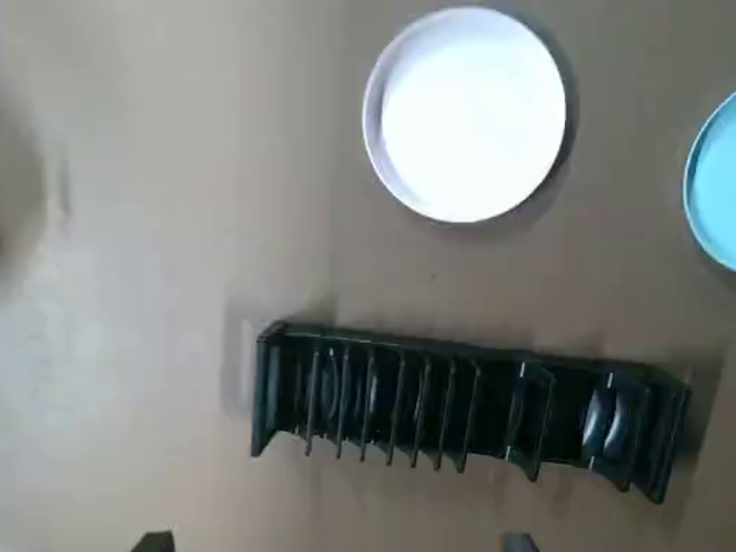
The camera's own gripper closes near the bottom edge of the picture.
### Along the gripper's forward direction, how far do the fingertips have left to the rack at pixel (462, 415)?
approximately 15.8 inches

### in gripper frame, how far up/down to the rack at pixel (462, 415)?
down: 2.5 inches

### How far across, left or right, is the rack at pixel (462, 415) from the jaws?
right: 3.9 inches

